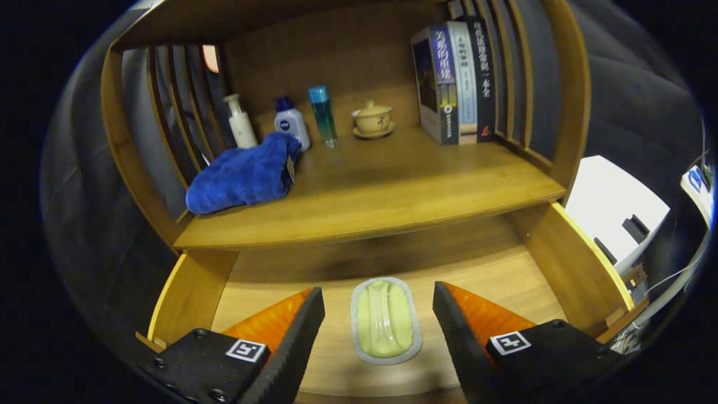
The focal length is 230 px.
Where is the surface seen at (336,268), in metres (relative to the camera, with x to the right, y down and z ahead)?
(-0.034, 0.114, 0.338)

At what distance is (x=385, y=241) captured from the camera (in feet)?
1.210

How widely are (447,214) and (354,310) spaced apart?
0.173 metres

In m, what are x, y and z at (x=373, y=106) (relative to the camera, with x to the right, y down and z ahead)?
(0.025, -0.216, 0.424)

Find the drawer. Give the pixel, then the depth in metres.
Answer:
[483,273], 0.271 metres

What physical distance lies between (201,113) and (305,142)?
23.4 cm

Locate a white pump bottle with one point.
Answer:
[240,121]

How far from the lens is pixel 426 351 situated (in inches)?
7.88

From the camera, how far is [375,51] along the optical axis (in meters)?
0.392

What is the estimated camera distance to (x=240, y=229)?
0.872ft

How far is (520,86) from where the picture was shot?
0.227 meters

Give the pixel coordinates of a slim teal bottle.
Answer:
(324, 116)

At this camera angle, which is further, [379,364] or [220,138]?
[220,138]

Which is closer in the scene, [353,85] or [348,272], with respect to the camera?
[348,272]

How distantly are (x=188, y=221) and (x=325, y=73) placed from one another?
42.3 centimetres

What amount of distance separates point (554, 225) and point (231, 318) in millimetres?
470

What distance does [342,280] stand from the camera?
0.316 metres

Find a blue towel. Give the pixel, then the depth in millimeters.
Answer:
(243, 175), 280 millimeters

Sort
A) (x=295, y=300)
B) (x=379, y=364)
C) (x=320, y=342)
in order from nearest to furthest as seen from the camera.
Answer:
(x=295, y=300), (x=379, y=364), (x=320, y=342)

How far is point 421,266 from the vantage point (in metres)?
0.309

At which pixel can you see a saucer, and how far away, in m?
[374,135], 0.443 m

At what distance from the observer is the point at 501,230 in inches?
12.90

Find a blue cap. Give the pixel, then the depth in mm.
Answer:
(283, 104), 407 mm
